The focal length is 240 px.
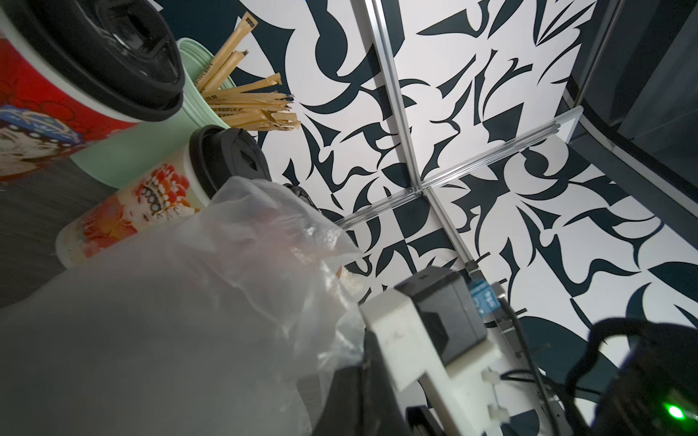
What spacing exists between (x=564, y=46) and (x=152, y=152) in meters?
0.946

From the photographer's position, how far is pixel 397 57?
56.1 cm

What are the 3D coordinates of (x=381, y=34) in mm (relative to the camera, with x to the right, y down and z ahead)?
(52, -334, 496)

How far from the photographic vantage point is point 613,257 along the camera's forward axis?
62.6 cm

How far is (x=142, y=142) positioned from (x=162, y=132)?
2.5 cm

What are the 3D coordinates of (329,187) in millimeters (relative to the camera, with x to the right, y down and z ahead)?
(-86, -72, 820)

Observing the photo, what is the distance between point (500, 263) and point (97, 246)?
0.823 meters

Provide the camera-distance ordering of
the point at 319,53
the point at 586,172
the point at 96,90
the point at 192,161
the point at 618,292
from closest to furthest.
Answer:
1. the point at 96,90
2. the point at 192,161
3. the point at 319,53
4. the point at 618,292
5. the point at 586,172

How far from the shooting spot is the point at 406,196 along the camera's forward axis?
918mm

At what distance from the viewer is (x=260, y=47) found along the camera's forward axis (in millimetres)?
488

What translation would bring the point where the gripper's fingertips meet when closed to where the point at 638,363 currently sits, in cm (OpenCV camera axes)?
(11.4, 0.8, 0.4)

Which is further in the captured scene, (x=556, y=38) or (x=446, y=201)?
(x=446, y=201)

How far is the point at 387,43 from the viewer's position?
0.511 metres

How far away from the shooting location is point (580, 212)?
703 mm

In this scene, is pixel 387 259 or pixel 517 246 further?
pixel 387 259

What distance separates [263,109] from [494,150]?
85.3 centimetres

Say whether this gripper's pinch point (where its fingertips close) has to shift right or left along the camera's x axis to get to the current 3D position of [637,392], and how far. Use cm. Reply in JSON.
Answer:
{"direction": "right", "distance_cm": 11.1}

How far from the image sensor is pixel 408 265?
0.807 m

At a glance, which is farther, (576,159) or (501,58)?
(576,159)

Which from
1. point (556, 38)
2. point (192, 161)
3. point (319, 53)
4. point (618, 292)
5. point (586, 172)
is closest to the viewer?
point (192, 161)

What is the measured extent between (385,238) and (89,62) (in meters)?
0.820

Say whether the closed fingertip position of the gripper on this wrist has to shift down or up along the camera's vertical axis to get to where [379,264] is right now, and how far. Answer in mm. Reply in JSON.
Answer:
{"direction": "down", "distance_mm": 127}

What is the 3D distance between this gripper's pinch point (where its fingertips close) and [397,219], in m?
0.829

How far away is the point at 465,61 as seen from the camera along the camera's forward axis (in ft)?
2.020

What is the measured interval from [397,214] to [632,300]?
0.629m

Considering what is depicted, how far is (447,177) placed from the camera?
2.940 feet

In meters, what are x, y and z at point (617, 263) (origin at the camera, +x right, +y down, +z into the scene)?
(0.662, 0.128, 0.617)
